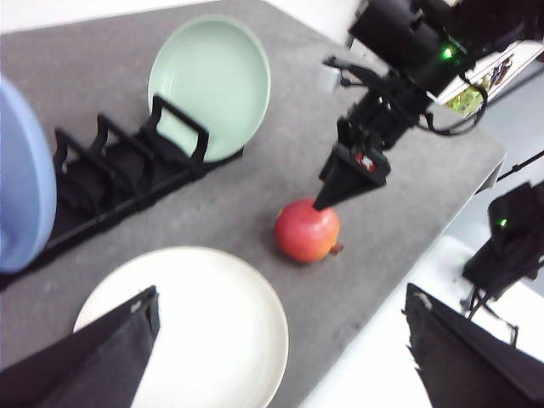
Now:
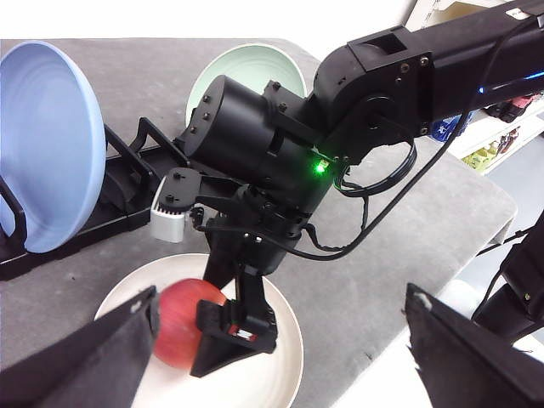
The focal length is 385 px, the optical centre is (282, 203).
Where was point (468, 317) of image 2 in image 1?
[456, 273]
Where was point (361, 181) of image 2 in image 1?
hidden
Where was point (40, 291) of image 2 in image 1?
[19, 307]
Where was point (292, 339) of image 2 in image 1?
[276, 322]
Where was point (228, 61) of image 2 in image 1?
[183, 38]
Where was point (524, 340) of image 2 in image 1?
[514, 288]
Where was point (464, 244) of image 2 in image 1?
[451, 198]
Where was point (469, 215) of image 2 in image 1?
[455, 166]
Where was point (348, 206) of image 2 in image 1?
hidden
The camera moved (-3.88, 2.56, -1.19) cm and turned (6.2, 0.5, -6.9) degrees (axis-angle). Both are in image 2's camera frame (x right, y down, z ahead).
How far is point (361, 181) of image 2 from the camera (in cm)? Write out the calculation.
In image 1: hidden, so can't triangulate
Estimated depth ≈ 72.1 cm
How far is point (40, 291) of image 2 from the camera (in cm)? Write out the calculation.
In image 1: (19, 307)
Lens distortion: small
Corrected for the turn = (19, 307) rotated by (-6.2, -0.5, 6.9) degrees = (-8, 320)
Shift in x = -8 − 40 = -48 px
Pixels from centre = -8 − 282 = -290 px
Depth = (focal length × move right − pixels from centre × move ahead) ÷ shift = (385 × (-3.88) − (-290) × (-1.19)) ÷ (-48) = (-1493.8 − 345.1) ÷ (-48) = -1838.9 ÷ (-48) = 38.3 cm
